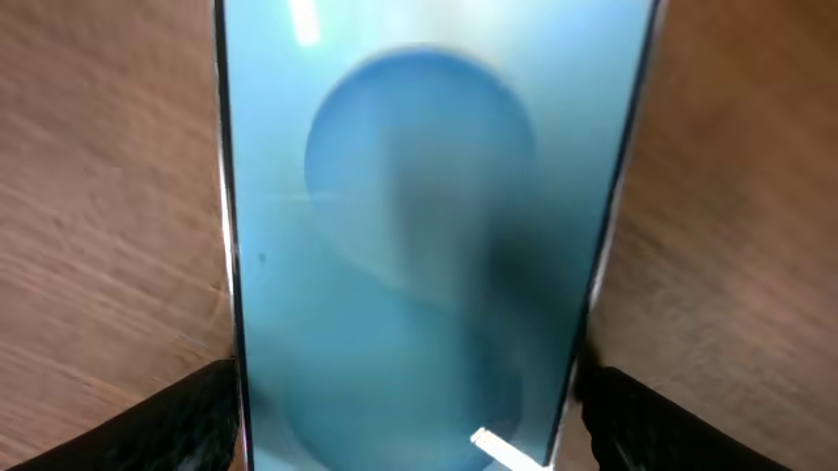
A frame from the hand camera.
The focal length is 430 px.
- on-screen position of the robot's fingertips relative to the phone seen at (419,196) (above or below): below
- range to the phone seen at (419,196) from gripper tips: 44 millimetres
